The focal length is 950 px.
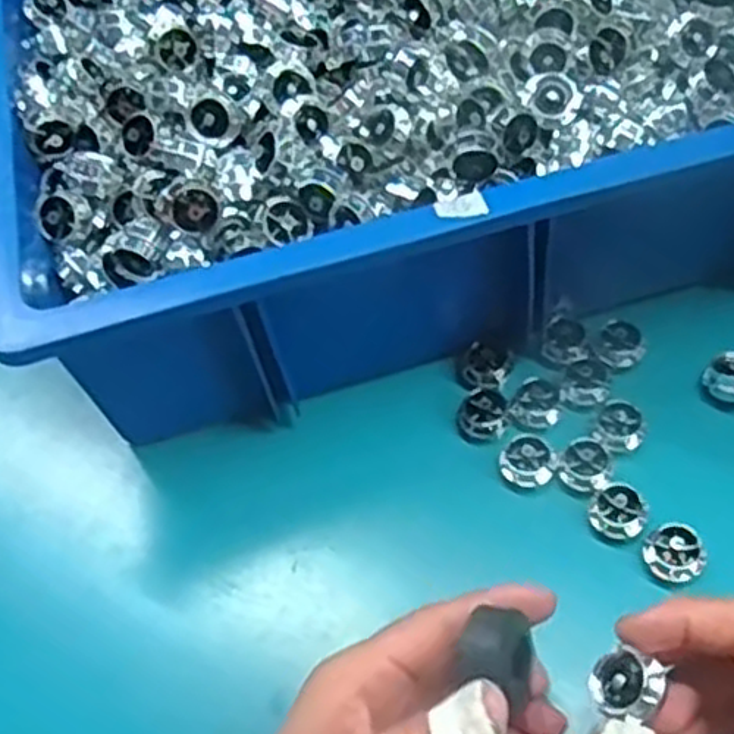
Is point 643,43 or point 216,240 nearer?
point 216,240

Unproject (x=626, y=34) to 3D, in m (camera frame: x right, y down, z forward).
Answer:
(0.131, -0.168, 0.476)

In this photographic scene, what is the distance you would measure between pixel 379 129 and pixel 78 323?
16.2cm

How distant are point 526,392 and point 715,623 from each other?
0.602 feet

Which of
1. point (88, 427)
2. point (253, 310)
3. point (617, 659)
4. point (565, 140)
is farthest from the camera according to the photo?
point (88, 427)

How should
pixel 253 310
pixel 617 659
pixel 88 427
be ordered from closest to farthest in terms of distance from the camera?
pixel 617 659 < pixel 253 310 < pixel 88 427

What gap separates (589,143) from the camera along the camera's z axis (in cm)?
44.4

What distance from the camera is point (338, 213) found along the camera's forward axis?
0.406m

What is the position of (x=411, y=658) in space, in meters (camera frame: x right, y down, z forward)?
(0.016, 0.102, 0.333)

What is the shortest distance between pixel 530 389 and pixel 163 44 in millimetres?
243

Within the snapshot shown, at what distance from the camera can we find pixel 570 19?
1.549ft

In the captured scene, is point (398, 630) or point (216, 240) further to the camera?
point (216, 240)

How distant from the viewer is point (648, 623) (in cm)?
30.1

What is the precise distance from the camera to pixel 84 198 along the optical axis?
17.81 inches

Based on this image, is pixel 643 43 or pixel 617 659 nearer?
pixel 617 659

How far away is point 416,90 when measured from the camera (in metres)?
0.445

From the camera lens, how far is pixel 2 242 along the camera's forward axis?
413 millimetres

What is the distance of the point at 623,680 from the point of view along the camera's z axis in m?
0.304

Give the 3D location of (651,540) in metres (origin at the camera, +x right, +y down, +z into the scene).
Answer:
(0.123, 0.075, 0.403)

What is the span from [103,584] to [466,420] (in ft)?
0.592

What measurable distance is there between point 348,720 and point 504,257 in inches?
8.00

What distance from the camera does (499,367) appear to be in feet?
1.534

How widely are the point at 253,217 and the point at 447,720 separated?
235mm
